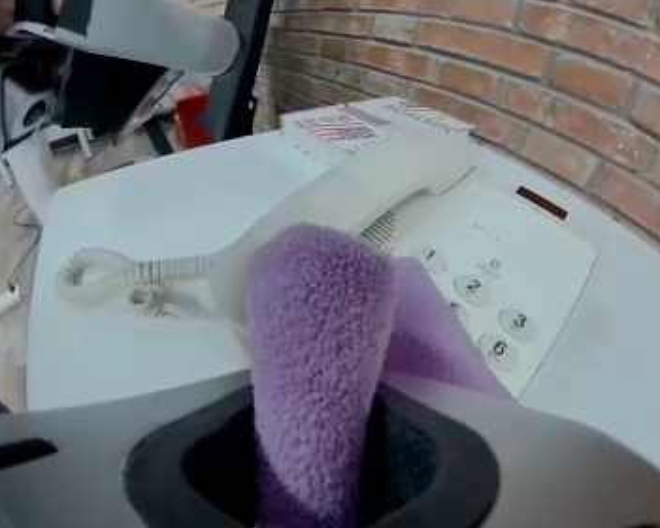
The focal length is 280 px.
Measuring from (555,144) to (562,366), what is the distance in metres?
0.376

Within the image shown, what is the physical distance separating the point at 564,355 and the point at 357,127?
0.324m

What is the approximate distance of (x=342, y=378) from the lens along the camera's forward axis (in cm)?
6.9

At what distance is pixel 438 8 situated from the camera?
358mm

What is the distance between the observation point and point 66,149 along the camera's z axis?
2.000 m

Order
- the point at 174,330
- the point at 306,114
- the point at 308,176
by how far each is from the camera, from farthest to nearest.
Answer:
the point at 306,114
the point at 308,176
the point at 174,330

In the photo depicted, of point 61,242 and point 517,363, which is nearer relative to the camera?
point 517,363

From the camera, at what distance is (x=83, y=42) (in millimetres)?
68

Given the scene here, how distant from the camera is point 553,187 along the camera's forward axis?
1.145 feet

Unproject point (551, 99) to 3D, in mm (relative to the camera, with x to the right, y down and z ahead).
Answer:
(321, -224, 307)

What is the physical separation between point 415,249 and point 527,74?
389 millimetres

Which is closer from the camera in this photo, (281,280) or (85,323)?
(281,280)

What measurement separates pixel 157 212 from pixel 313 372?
25.2 centimetres

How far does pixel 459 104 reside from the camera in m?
0.426

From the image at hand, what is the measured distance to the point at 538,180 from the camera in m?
0.362

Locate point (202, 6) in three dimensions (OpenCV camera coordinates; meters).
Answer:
(-0.704, -1.404, 1.109)

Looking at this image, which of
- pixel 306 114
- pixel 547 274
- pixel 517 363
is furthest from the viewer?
pixel 306 114

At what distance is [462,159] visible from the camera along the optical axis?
187mm

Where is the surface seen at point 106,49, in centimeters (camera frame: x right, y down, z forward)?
(-8.8, -8.1, 7.4)

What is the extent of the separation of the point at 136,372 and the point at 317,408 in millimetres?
136

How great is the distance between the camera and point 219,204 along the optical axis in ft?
0.857

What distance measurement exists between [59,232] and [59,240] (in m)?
0.014
